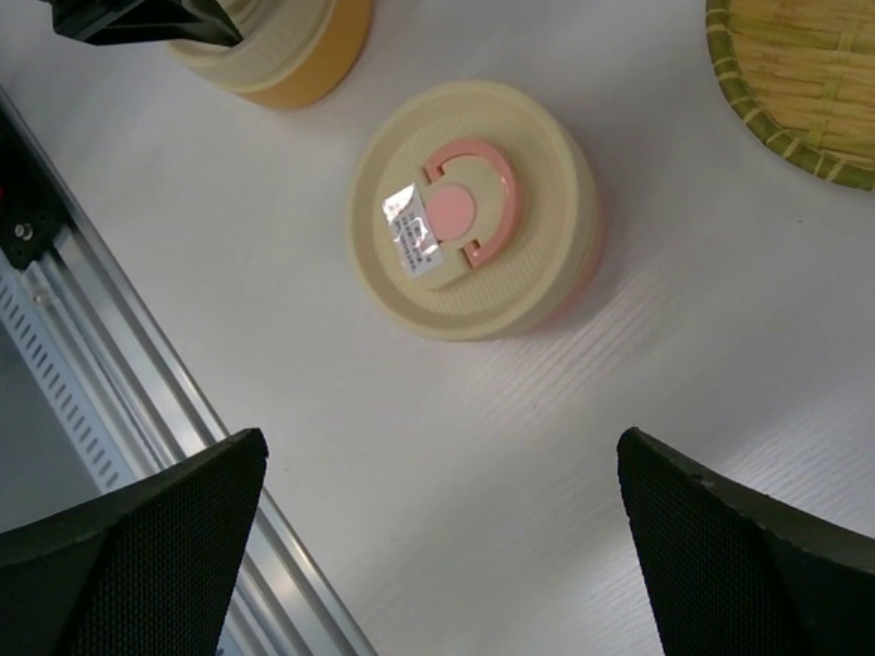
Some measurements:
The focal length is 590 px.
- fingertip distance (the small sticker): 14.2 centimeters
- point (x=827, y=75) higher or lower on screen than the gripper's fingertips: higher
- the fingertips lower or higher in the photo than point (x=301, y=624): higher
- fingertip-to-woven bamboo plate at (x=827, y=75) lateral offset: right: 16.6 centimeters
